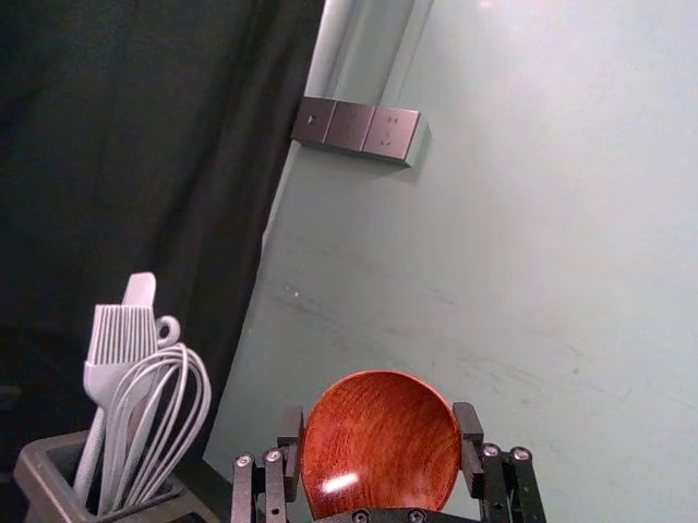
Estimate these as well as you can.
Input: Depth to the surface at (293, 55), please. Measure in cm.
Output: 83.3
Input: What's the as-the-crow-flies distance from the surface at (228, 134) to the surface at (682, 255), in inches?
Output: 29.9
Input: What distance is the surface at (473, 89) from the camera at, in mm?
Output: 711
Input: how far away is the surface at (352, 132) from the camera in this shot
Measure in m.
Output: 0.780
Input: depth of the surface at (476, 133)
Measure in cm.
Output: 70.2
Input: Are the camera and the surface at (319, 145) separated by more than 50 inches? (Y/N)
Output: N.
